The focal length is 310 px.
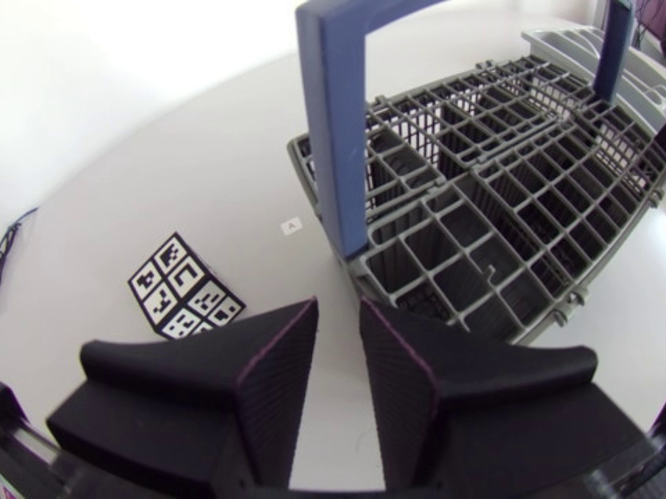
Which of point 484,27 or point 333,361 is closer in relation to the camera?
point 333,361

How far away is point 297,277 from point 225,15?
1.537 feet

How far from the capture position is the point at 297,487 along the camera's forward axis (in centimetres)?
17.2

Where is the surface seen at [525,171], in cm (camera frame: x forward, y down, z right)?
(14.0, -4.0, 10.1)

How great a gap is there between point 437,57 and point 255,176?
1.143 feet

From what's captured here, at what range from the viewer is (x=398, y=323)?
3.08 inches

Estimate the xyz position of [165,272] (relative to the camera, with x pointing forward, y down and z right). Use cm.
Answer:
(21.1, 1.9, -12.4)

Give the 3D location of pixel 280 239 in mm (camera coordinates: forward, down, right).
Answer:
(282, -9, -47)

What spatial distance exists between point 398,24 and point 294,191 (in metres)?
0.488

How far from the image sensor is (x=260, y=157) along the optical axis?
13.76 inches

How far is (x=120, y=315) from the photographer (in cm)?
27.1

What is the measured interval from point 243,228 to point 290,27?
424mm

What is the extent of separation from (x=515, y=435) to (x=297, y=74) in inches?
20.66

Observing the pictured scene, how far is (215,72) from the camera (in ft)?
1.573

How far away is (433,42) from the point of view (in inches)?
17.74

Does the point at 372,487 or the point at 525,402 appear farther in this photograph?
the point at 372,487

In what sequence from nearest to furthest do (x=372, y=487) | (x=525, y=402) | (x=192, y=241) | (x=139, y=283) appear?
(x=525, y=402)
(x=372, y=487)
(x=139, y=283)
(x=192, y=241)

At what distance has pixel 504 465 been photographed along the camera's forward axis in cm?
2.9

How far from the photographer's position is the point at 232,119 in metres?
0.410

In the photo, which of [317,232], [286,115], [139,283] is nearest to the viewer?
[139,283]

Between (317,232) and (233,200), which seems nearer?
(317,232)

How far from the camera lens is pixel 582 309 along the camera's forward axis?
0.191 metres

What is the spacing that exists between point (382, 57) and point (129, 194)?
442mm
